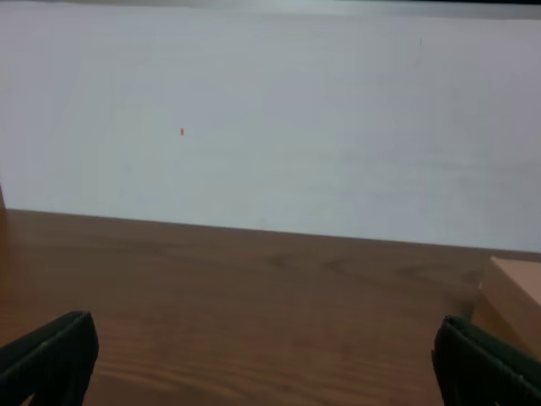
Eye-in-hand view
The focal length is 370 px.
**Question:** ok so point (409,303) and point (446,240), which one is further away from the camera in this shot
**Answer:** Farther: point (446,240)

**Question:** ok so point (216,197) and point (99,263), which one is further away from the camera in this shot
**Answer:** Farther: point (216,197)

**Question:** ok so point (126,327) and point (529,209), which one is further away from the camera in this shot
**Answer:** Farther: point (529,209)

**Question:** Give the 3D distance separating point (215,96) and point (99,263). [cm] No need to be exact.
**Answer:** I get 32 centimeters.

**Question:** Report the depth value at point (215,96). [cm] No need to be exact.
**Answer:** 59 centimeters, roughly.

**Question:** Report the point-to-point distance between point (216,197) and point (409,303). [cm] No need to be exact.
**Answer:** About 36 centimeters apart.

